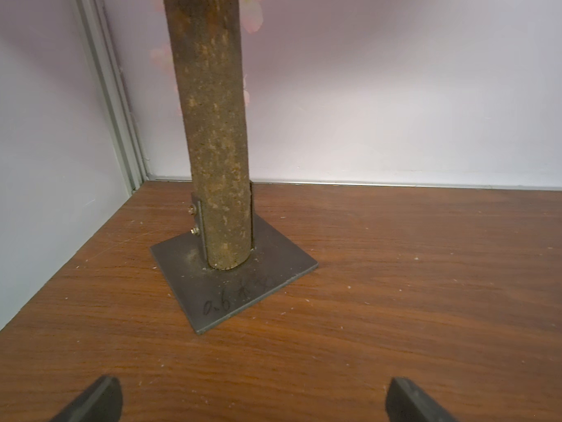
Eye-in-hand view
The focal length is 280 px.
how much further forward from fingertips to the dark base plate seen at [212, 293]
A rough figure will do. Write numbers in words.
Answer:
Fourteen centimetres
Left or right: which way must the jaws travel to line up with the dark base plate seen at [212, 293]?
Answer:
Left
